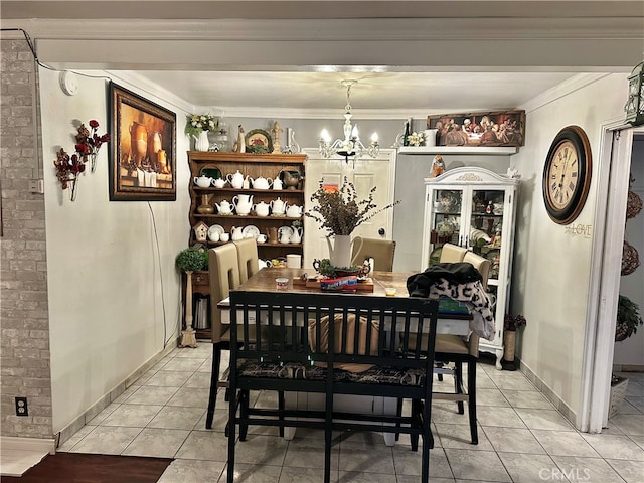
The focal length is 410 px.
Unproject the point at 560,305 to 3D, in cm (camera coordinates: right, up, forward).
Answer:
(172, -46, 295)

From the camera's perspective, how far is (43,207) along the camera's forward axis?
7.21 feet

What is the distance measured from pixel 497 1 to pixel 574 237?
5.83 feet

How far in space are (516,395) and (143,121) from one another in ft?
11.8

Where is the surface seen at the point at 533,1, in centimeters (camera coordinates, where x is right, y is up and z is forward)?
(89, 100, 172)

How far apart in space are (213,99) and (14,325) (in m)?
2.54

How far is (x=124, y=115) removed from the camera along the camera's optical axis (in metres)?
2.95

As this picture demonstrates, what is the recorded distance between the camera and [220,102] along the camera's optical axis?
4043 mm

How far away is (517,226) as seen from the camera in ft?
12.5

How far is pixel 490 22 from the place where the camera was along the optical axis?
1881mm

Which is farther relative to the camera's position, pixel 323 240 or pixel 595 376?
pixel 323 240

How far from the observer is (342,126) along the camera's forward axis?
169 inches

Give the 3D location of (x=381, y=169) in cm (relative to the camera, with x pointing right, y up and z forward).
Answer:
(63, 75, 430)

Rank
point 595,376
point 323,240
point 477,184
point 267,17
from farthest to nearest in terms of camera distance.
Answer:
point 323,240 > point 477,184 > point 595,376 > point 267,17

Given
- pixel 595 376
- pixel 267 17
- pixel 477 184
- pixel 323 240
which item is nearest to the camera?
pixel 267 17

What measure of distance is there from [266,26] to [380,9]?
547 millimetres

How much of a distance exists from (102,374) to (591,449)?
124 inches

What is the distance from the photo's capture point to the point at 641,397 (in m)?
3.23

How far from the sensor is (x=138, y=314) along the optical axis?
129 inches

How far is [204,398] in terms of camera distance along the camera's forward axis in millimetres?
2992

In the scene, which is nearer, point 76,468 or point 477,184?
point 76,468

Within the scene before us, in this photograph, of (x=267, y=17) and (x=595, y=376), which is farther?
(x=595, y=376)

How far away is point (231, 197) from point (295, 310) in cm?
272
